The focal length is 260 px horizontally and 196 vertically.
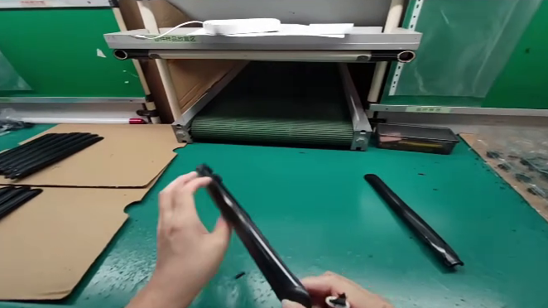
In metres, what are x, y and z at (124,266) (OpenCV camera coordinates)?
(-0.222, 0.218, 0.413)

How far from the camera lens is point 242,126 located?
67.2cm

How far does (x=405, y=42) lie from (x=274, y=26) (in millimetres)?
250

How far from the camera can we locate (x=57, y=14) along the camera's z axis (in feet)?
2.052

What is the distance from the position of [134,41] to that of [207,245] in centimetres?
53.1

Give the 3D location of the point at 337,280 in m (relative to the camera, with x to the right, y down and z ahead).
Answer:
(0.050, 0.131, 0.224)

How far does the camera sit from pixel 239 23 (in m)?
0.470

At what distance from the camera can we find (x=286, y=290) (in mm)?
224

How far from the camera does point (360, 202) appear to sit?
0.520 metres

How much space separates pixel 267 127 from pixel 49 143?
638mm

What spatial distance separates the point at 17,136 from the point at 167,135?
560 millimetres

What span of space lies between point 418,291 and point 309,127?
433 mm

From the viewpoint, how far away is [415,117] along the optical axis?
737mm

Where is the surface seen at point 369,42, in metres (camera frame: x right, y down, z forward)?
(0.178, -0.275, 0.465)

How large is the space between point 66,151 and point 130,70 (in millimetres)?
343

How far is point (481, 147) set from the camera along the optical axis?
2.154 feet

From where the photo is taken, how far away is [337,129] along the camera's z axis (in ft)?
2.118

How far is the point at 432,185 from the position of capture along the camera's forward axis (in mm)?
560
